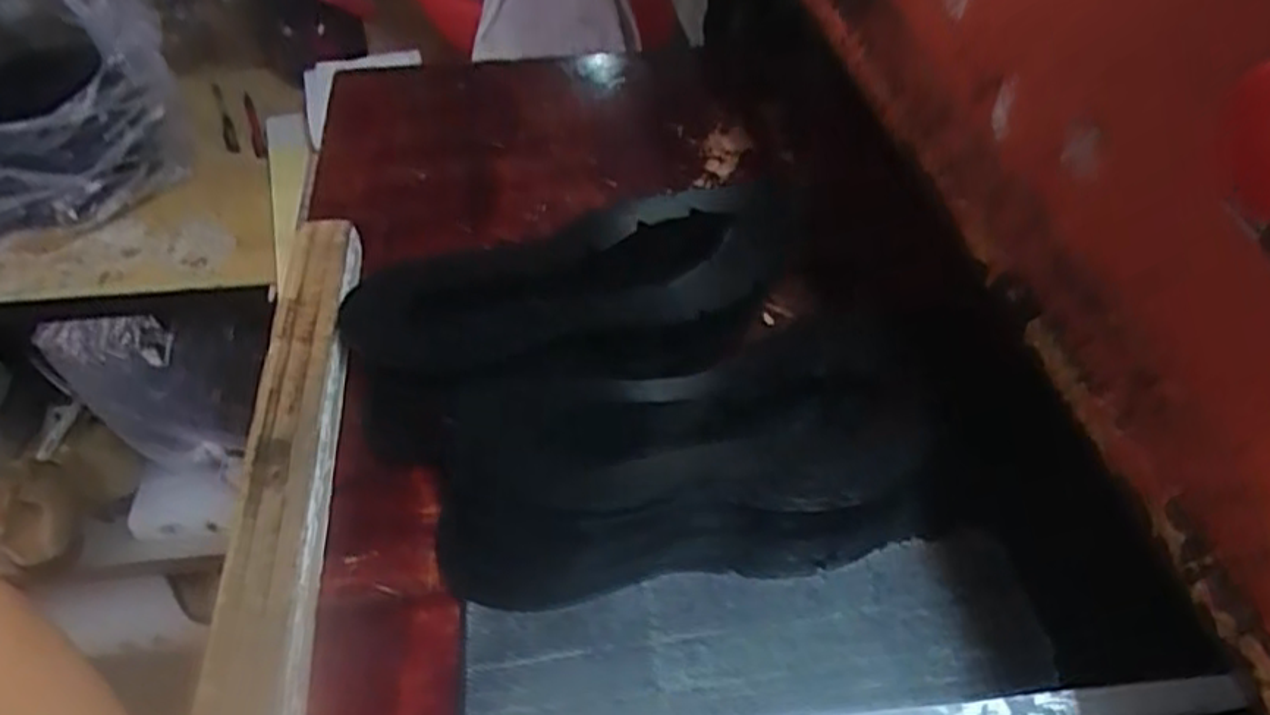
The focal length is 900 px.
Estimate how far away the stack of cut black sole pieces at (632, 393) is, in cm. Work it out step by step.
Endpoints: (389, 456), (871, 320)
Physical size ≈ 24.8 cm
Size in the image = √((871 - 389)² + (456 - 320)²) = 501 px
Depth = focal length × physical size / size in the image = 900 × 24.8 / 501 = 44.6 cm
